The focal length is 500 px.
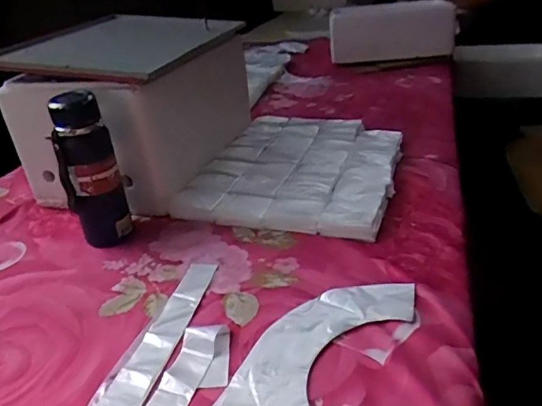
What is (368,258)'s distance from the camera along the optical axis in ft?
2.295

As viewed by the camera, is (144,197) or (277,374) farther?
(144,197)

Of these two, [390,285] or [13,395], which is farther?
[390,285]

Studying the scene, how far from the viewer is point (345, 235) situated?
2.441 feet

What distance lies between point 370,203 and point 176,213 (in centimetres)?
31.2

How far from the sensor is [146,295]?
2.237 feet

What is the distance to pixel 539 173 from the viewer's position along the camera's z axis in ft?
4.068

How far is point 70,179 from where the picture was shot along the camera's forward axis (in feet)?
2.378

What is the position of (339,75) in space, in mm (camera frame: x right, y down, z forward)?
(183, -342, 1341)

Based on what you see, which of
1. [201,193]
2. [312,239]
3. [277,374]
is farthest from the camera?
[201,193]

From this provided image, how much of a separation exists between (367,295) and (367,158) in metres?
0.340

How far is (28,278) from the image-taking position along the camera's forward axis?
71.1 centimetres

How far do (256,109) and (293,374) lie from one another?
87.6cm

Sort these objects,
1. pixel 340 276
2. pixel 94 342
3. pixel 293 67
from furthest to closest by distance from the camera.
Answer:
1. pixel 293 67
2. pixel 340 276
3. pixel 94 342

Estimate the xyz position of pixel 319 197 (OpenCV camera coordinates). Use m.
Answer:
(0.078, -0.010, 0.813)

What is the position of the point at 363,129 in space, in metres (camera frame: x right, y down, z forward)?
(0.191, -0.152, 1.038)

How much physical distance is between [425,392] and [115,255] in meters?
0.481

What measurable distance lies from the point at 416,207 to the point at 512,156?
53.2 cm

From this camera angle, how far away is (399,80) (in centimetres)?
132.2

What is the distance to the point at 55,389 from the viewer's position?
54.9 cm

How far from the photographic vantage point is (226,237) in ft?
2.557

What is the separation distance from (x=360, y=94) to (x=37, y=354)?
90.6 cm
